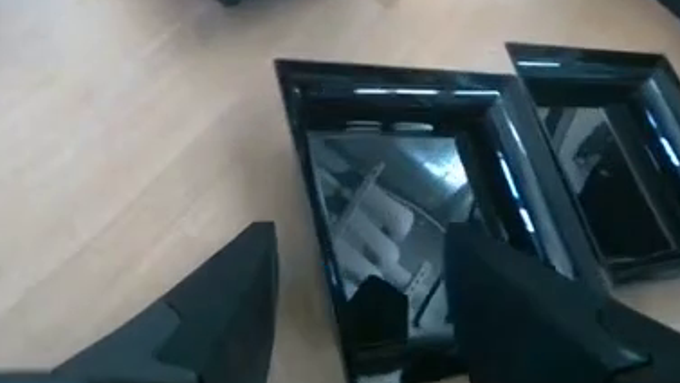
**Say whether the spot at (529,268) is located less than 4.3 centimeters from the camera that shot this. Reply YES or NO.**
NO.

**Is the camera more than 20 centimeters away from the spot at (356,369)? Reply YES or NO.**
NO.

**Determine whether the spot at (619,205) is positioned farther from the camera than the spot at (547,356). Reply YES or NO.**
YES.

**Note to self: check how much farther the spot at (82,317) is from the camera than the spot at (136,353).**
2.3 centimeters.

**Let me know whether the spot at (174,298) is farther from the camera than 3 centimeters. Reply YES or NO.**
YES.

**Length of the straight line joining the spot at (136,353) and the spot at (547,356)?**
4.8 centimeters.

